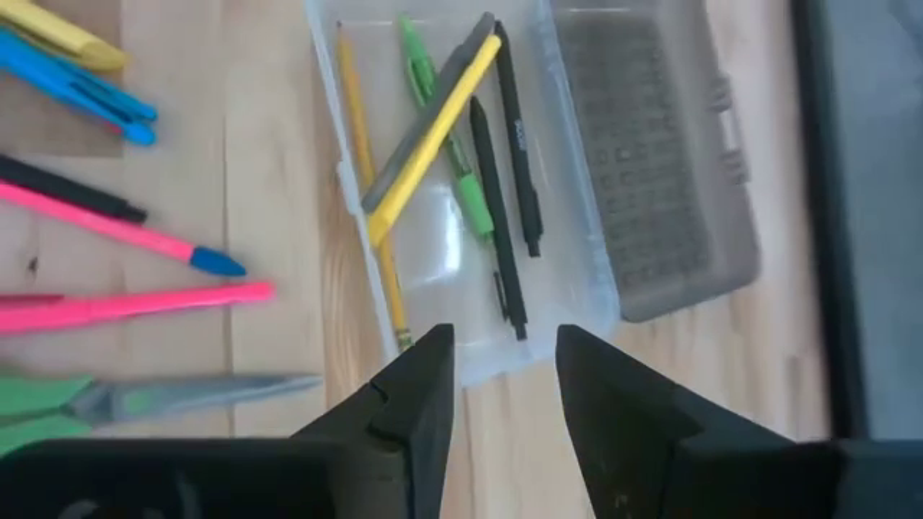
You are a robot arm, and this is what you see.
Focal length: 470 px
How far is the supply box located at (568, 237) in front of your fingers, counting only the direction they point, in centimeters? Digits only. 17.9
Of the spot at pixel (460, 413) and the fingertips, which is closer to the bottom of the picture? the spot at pixel (460, 413)
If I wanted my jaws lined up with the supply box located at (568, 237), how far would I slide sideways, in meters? right 0.054
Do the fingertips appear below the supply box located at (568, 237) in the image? yes
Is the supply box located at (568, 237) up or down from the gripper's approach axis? down
